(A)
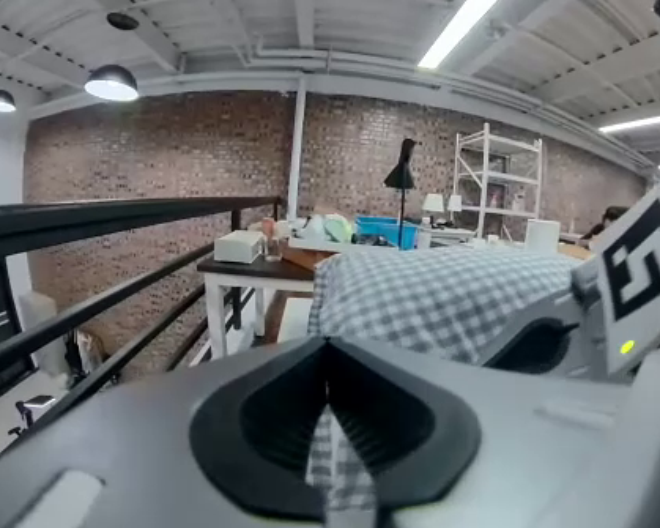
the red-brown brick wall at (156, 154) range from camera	2.65 metres.
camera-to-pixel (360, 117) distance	2.66 metres.
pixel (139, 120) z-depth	2.48 metres.
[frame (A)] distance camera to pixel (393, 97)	2.57 metres.
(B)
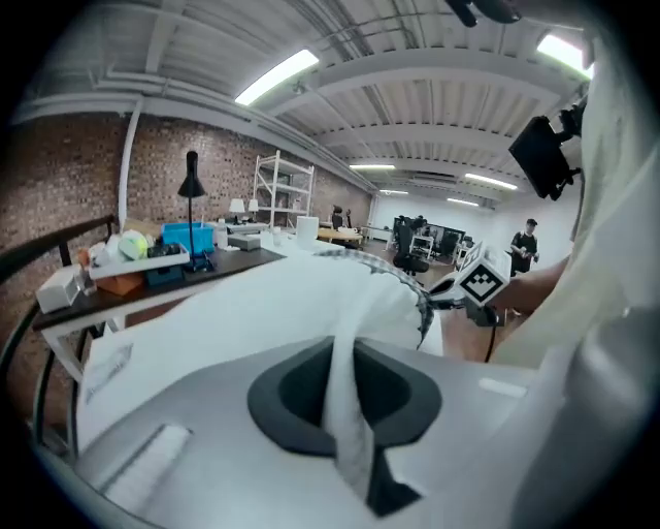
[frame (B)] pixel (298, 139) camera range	2.75 metres.
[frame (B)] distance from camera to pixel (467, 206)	4.44 metres.
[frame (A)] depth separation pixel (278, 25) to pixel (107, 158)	0.79 metres.
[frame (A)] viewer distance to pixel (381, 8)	1.50 metres.
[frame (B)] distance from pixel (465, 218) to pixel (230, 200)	6.96 metres.
